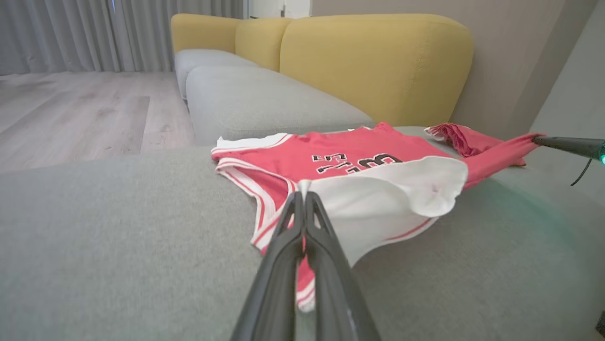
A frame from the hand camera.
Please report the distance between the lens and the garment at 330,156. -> 374 mm
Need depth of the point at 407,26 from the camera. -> 728 mm
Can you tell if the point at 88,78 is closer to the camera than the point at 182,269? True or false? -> false
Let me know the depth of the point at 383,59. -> 805 mm
